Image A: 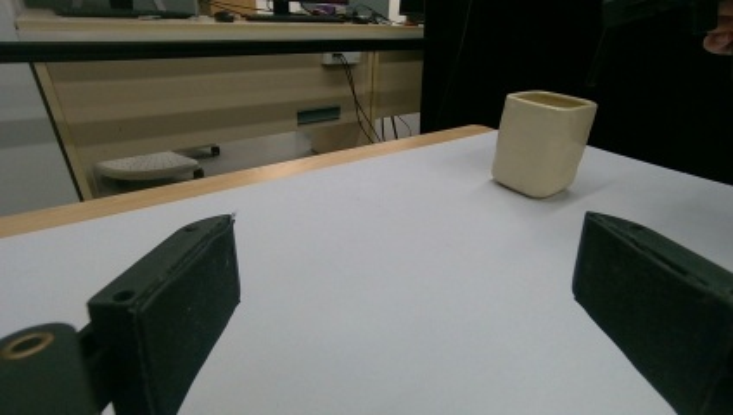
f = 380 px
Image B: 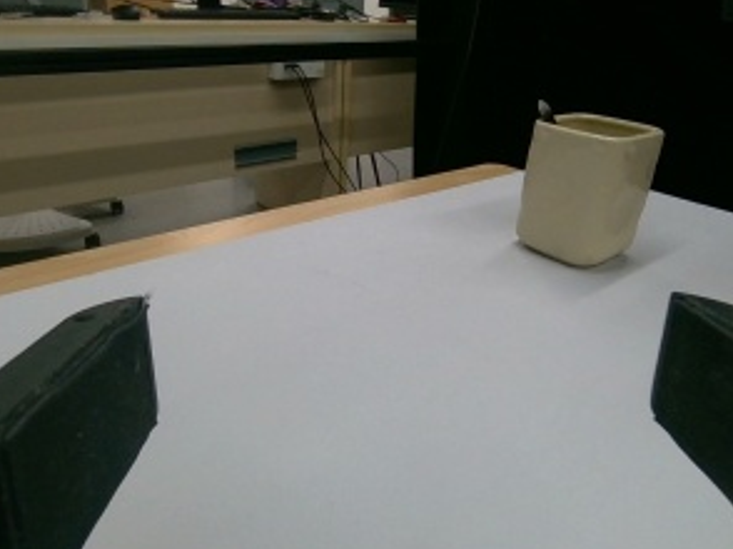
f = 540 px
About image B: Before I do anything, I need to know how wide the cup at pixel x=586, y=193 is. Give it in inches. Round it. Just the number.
4
